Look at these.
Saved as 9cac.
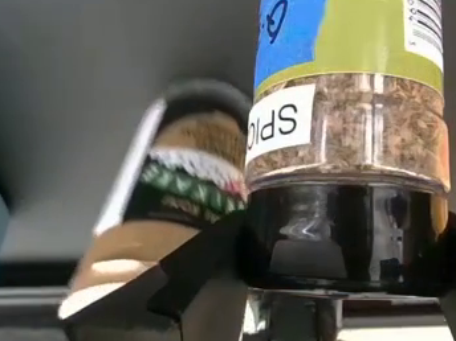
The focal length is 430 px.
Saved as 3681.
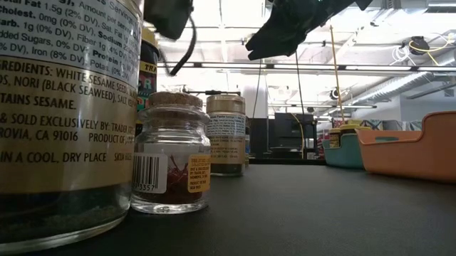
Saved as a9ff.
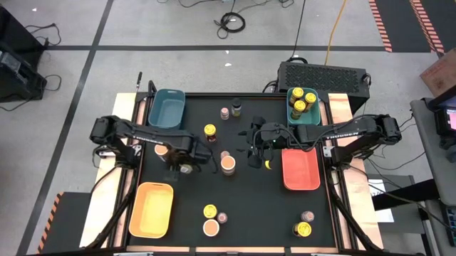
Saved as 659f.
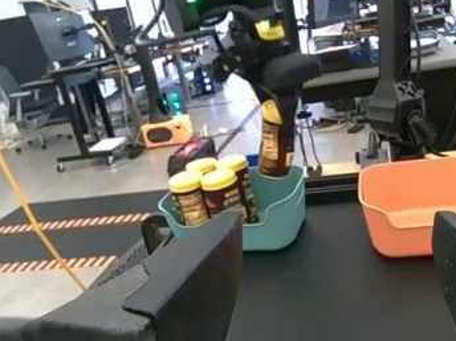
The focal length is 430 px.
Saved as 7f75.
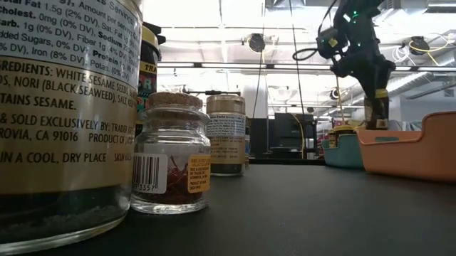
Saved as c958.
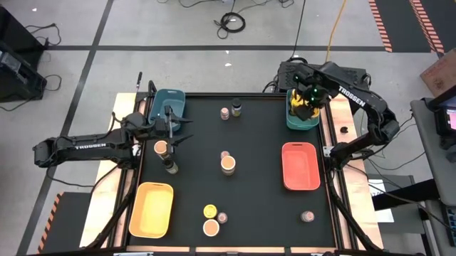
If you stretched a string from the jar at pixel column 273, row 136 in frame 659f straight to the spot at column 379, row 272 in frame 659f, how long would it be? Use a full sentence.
From the jar at pixel column 273, row 136 in frame 659f to the spot at column 379, row 272 in frame 659f it is 9.2 inches.
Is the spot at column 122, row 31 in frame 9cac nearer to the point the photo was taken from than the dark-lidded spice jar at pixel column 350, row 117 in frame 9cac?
no
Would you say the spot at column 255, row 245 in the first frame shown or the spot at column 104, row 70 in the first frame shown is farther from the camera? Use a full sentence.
Between the spot at column 255, row 245 in the first frame shown and the spot at column 104, row 70 in the first frame shown, the more distant from the lens is the spot at column 104, row 70 in the first frame shown.
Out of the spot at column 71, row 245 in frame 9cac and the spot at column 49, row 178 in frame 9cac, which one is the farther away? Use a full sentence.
When the spot at column 71, row 245 in frame 9cac and the spot at column 49, row 178 in frame 9cac are compared by camera distance, the farther is the spot at column 71, row 245 in frame 9cac.
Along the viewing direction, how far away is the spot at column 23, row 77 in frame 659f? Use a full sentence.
Seen from the camera, the spot at column 23, row 77 in frame 659f lies at a depth of 181.9 inches.
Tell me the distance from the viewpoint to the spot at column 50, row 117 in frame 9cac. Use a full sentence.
The estimated depth of the spot at column 50, row 117 in frame 9cac from the camera is 9.7 inches.
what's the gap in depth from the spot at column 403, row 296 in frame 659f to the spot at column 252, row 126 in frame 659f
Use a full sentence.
How much farther the spot at column 252, row 126 in frame 659f is than the spot at column 403, row 296 in frame 659f from the camera: 141.2 inches.
